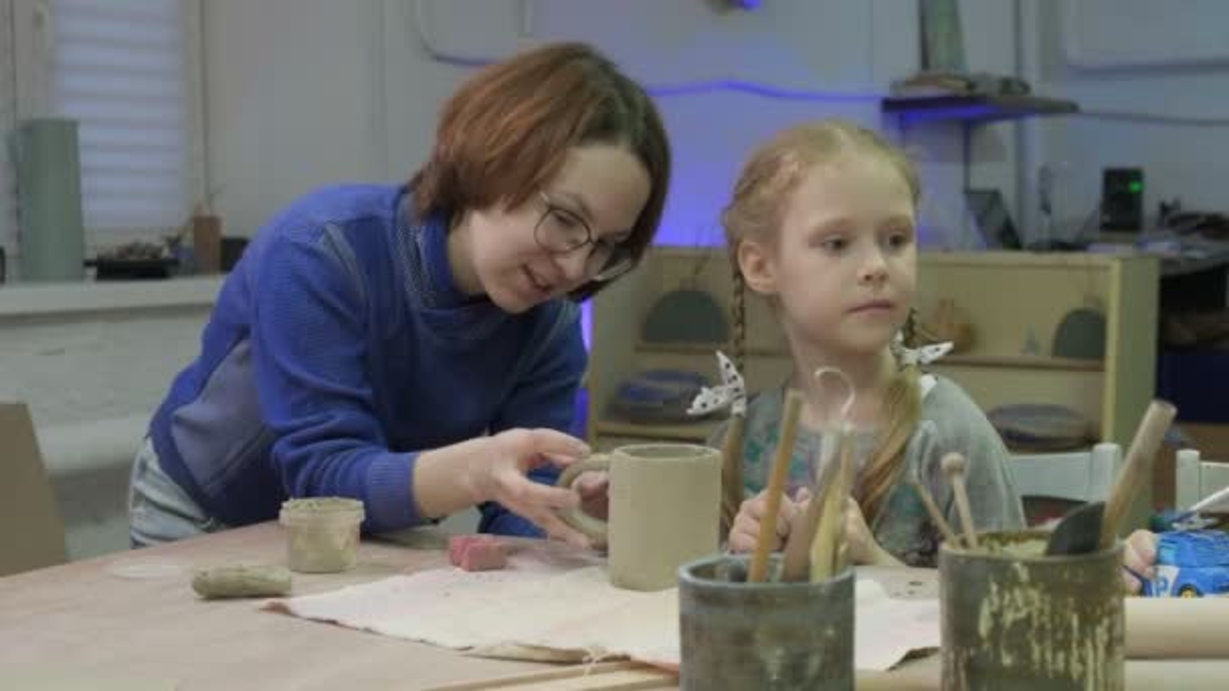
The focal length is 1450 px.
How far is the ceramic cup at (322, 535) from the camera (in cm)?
133.1
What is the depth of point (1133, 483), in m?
0.704
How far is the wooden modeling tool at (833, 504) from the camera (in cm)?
77.1
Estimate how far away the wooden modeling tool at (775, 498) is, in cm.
73.0
